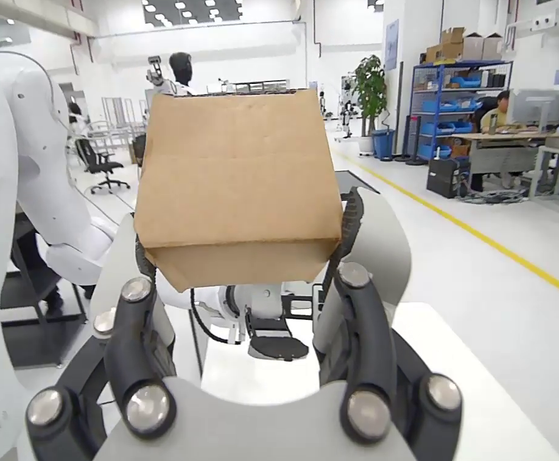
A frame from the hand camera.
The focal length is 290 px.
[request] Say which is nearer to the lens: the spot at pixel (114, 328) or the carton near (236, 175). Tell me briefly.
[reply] The spot at pixel (114, 328) is in front.
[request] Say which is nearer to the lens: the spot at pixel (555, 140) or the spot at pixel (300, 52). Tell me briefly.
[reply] The spot at pixel (555, 140) is in front.
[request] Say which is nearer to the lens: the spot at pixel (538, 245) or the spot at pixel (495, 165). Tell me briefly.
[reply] The spot at pixel (538, 245) is in front.
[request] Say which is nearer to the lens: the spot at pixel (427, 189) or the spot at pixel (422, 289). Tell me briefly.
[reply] The spot at pixel (422, 289) is in front.
